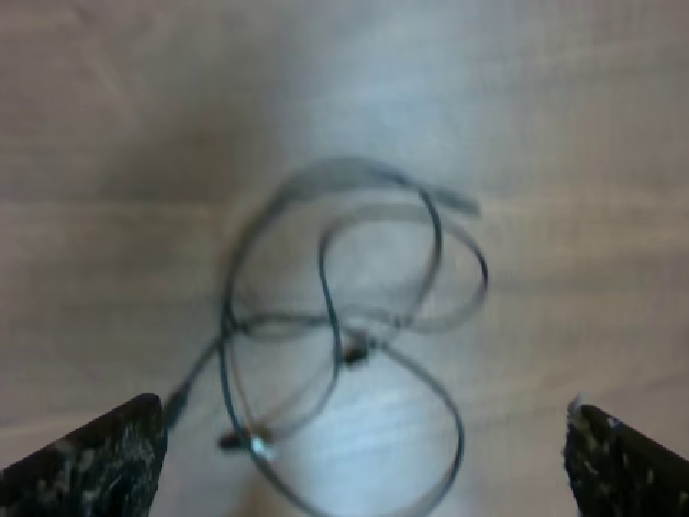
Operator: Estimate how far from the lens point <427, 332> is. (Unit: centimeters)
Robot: Point <427, 332> sits about 37.6 centimeters away.
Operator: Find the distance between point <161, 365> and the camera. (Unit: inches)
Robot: Roughly 14.4 inches from the viewpoint.
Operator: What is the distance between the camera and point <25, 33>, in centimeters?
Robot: 30.3 centimeters, roughly.
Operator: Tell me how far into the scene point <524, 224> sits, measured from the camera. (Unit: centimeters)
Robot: That's 36.0 centimeters.
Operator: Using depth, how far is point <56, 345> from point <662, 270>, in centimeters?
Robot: Around 48.6 centimeters.
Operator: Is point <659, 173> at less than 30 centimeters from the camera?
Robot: No
